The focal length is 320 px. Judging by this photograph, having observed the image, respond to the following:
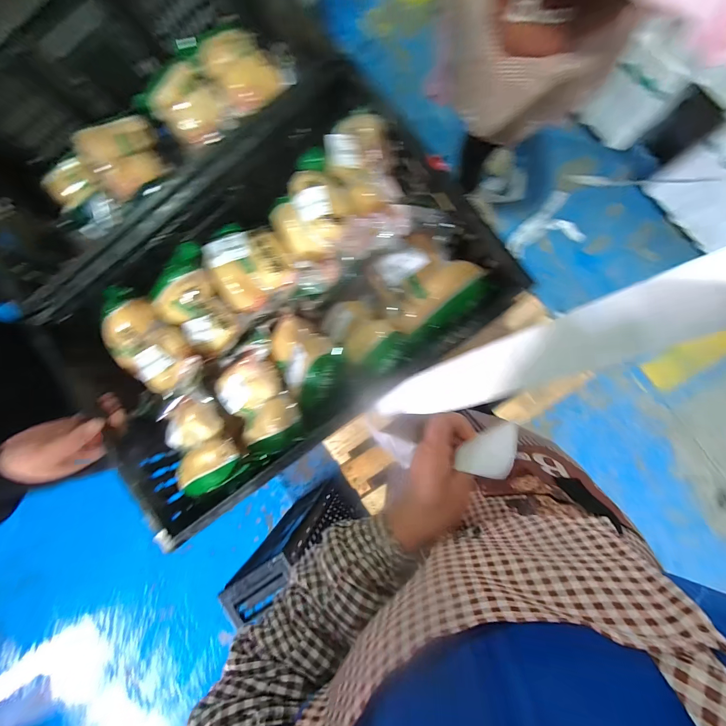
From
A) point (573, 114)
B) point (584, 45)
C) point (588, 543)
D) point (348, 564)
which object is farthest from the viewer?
point (573, 114)

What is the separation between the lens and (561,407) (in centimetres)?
130.2

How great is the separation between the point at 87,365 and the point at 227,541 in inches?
49.13

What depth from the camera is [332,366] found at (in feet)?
1.49

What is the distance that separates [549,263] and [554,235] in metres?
0.11

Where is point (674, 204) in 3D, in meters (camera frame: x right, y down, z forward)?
(1.102, -0.562, 1.144)

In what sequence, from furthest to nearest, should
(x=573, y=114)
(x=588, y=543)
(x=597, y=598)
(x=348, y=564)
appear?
(x=573, y=114) → (x=348, y=564) → (x=588, y=543) → (x=597, y=598)

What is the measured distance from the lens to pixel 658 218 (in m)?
1.28

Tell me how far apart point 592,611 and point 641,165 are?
157.7 cm

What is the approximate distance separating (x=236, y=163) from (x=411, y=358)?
38.1 centimetres

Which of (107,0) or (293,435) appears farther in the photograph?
(107,0)

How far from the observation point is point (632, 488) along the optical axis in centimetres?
127.2

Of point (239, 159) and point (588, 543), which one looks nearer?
point (588, 543)

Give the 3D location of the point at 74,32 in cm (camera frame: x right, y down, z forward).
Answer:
(-47.8, -54.7, 53.6)

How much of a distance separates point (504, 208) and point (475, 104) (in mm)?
543

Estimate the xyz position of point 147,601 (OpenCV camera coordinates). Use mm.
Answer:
(-974, 1079, 1465)

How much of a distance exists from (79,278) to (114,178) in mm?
316

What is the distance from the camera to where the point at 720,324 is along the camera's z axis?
0.26 metres

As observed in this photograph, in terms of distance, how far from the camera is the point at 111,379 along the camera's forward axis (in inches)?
21.49

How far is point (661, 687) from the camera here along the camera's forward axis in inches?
5.34

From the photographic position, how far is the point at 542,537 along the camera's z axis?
0.25 metres

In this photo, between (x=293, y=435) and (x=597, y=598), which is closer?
(x=597, y=598)

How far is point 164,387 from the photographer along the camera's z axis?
1.756 ft
